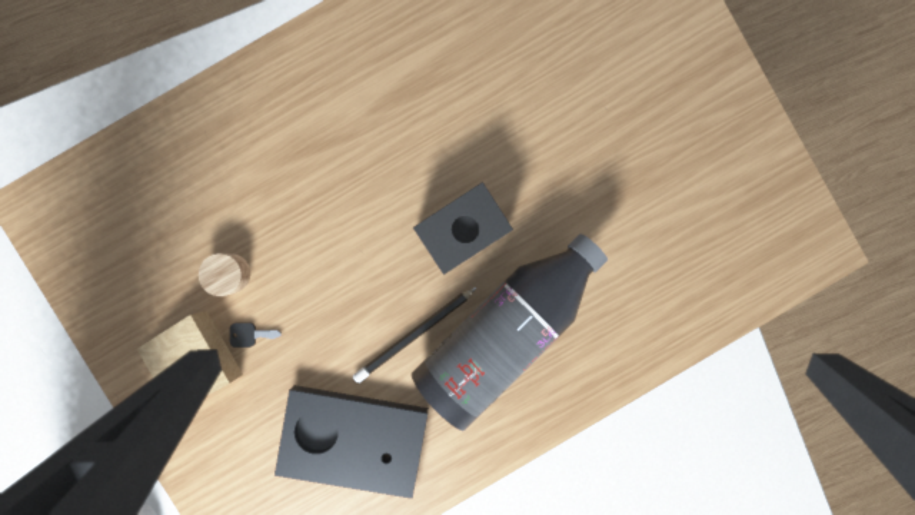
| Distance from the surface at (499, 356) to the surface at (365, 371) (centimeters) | 12 cm |
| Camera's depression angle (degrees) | 88 deg |
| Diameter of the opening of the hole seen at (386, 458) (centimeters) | 1 cm |
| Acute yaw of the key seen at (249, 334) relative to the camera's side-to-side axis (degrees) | 1 deg |
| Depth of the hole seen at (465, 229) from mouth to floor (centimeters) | 1 cm |
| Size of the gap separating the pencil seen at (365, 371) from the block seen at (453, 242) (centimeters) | 2 cm |
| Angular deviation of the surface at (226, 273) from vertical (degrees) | 90 deg |
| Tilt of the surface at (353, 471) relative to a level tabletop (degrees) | 0 deg |
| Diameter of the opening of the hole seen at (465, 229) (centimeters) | 2 cm |
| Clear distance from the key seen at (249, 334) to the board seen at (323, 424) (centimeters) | 4 cm |
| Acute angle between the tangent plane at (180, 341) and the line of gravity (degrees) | 68 deg |
